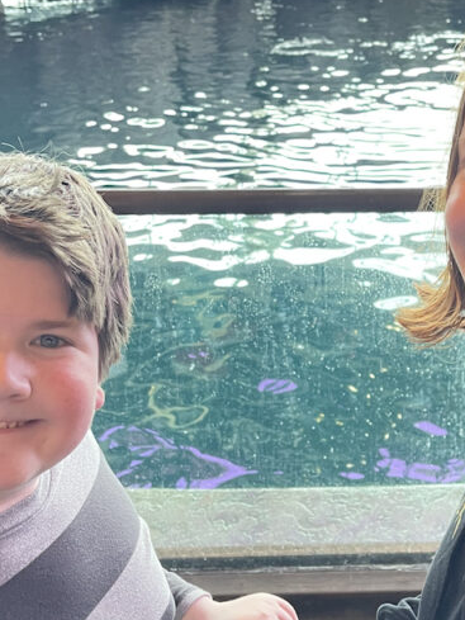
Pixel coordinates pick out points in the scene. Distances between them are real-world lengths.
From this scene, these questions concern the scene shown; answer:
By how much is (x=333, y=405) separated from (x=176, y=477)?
19.4 inches

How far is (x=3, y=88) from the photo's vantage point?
971 cm

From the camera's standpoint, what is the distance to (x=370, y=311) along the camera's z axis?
3325mm

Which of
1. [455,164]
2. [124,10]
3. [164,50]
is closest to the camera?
[455,164]

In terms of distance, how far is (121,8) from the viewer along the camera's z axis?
46.4 feet

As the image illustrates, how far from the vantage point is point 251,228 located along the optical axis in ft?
13.3

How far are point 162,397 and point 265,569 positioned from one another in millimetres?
1354

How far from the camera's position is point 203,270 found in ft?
10.4

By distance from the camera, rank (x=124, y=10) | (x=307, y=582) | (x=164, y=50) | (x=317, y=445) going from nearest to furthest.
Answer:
1. (x=307, y=582)
2. (x=317, y=445)
3. (x=164, y=50)
4. (x=124, y=10)

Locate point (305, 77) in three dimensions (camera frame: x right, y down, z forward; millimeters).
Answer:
(763, -2415, 9931)

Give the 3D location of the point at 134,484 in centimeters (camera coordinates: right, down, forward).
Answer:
(-27, 49, 278)

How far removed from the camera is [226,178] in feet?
23.1

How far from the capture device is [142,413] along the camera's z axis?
9.71 ft

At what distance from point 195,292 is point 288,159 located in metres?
4.53

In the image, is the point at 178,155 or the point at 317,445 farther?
the point at 178,155

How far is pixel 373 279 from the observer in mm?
3490

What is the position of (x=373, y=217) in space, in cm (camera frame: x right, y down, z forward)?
(52, -34, 352)

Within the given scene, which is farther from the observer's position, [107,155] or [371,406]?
[107,155]

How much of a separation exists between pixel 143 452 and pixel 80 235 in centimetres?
206

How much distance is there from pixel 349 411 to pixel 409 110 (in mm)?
6314

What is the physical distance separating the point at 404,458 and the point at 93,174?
517cm

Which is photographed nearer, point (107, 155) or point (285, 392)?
point (285, 392)

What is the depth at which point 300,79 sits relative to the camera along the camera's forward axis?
9891 mm
